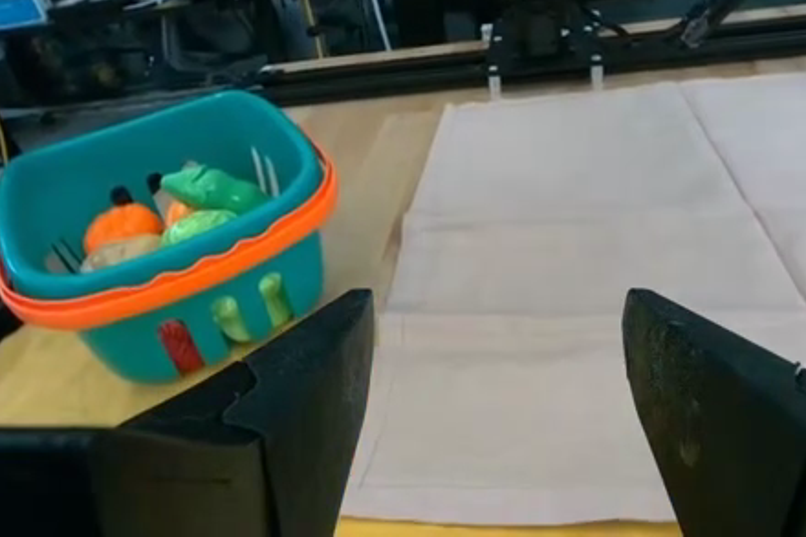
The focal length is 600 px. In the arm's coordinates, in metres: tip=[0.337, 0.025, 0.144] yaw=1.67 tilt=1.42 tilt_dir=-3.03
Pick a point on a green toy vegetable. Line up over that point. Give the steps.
Green toy vegetable: at (200, 186)
Spot straight below the gripper: below the image
Offset right in the image ≈ -0.178 m
Offset up in the image ≈ 0.251 m
Image right, in the arm's axes = (cos(yaw), sin(yaw)) = (cos(1.67), sin(1.67)) = (-0.099, 0.995)
Image up, in the arm's axes = (-sin(yaw), cos(yaw)) = (-0.995, -0.099)
Move = offset right × image right + offset up × image up = -0.178 × (-0.099, 0.995) + 0.251 × (-0.995, -0.099) = (-0.232, -0.202) m
New position = tip + move = (0.337, 0.025) + (-0.232, -0.202) = (0.105, -0.177) m
Distance to move = √((-0.232)² + (-0.202)²) = 0.308 m
Lined up before the move (within 0.02 m)? 0.308 ≥ 0.02, so no
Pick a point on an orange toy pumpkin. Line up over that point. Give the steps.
Orange toy pumpkin: at (127, 222)
Spot straight below the gripper: below the image
Offset right in the image ≈ -0.252 m
Offset up in the image ≈ 0.274 m
Image right, in the arm's axes = (cos(yaw), sin(yaw)) = (cos(1.67), sin(1.67)) = (-0.099, 0.995)
Image up, in the arm's axes = (-sin(yaw), cos(yaw)) = (-0.995, -0.099)
Move = offset right × image right + offset up × image up = -0.252 × (-0.099, 0.995) + 0.274 × (-0.995, -0.099) = (-0.248, -0.278) m
New position = tip + move = (0.337, 0.025) + (-0.248, -0.278) = (0.089, -0.253) m
Distance to move = √((-0.248)² + (-0.278)²) = 0.373 m
Lined up before the move (within 0.02 m)? 0.373 ≥ 0.02, so no
